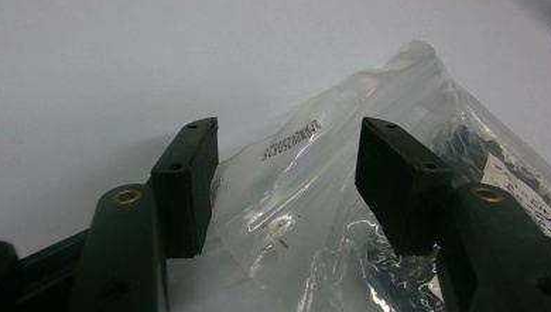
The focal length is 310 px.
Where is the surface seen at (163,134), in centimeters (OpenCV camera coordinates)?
(-3.9, -0.7, 10.4)

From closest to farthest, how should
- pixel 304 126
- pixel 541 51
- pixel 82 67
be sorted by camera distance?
pixel 82 67 < pixel 304 126 < pixel 541 51

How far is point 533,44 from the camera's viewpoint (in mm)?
338

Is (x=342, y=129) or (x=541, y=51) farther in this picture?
(x=541, y=51)

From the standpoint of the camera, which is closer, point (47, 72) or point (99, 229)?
point (99, 229)

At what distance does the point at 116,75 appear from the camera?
0.109 metres

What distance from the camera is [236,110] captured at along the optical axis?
0.123 metres

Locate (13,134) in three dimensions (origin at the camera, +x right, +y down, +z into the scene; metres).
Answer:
(-0.076, -0.006, 0.085)

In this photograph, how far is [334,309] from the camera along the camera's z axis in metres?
0.090

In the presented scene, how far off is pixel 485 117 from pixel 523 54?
16.7 cm

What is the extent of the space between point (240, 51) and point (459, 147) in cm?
12.8

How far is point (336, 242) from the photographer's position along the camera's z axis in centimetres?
9.9

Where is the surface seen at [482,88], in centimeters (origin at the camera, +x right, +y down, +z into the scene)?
(15.6, -5.1, 23.3)

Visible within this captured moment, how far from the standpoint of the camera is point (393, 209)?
0.089 m

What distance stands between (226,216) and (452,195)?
6.5 centimetres

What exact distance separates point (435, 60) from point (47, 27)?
0.756ft

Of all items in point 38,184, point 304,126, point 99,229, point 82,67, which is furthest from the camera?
point 304,126

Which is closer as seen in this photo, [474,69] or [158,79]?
[158,79]

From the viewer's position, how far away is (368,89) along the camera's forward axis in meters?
0.165

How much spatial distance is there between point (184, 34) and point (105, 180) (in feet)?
0.248

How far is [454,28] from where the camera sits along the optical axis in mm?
269

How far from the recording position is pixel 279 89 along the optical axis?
0.459 ft
